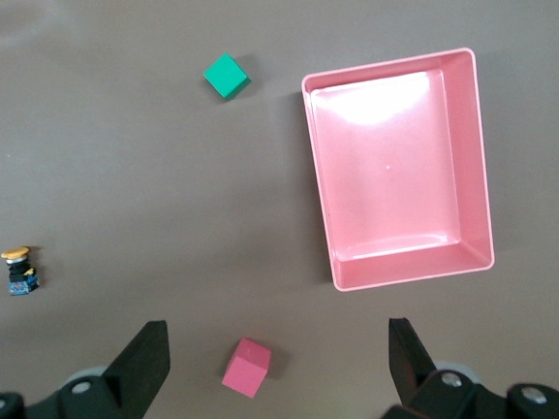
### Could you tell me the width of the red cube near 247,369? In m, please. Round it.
0.07 metres

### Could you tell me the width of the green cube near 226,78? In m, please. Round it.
0.05 metres

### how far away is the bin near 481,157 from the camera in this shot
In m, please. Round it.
0.54 metres

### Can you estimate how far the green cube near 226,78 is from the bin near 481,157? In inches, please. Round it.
16 inches

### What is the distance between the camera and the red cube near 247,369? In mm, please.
641 millimetres

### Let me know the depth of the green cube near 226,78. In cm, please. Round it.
57 centimetres

